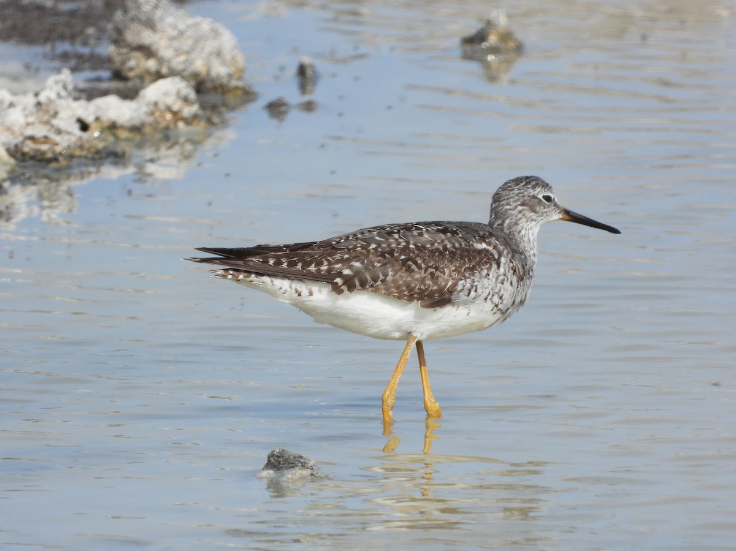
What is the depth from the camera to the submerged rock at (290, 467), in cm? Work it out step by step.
Opposite edges: (265, 461), (322, 476)
Actual span across the line of sight ≈ 34.3 cm
Span in the image = √((322 − 265)² + (476 − 461)²) = 59 px
Focal length ≈ 1190 px
Distance from the camera = focal length × actual span / span in the image = 1190 × 34.3 / 59 = 691.8 cm
